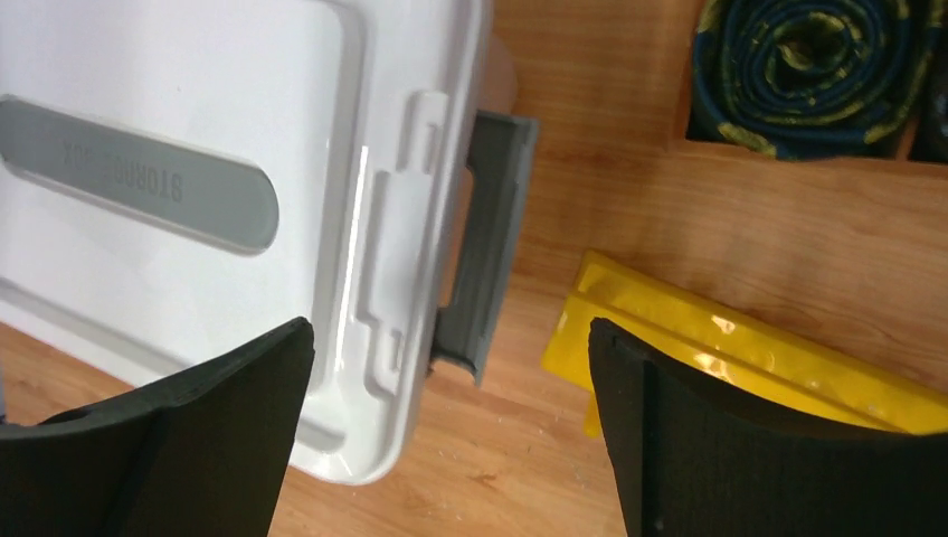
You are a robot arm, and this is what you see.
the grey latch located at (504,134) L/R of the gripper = right
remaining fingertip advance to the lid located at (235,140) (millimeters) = 61
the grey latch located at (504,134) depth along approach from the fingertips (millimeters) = 67
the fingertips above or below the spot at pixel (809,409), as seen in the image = above
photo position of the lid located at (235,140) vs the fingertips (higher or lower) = higher
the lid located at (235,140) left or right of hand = left
